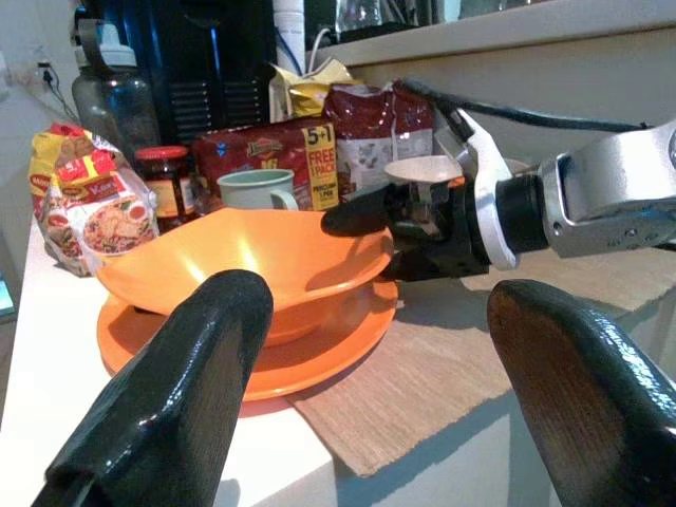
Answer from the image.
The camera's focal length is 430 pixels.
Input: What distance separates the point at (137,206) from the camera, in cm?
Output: About 45.9 cm from the camera.
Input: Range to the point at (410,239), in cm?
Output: 29.0 cm, roughly.
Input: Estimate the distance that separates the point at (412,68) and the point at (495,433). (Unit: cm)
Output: Roughly 56.1 cm.
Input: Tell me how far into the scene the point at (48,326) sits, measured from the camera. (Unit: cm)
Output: 34.2 cm or so.
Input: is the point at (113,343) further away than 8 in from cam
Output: Yes
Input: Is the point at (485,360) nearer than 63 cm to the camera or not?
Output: Yes
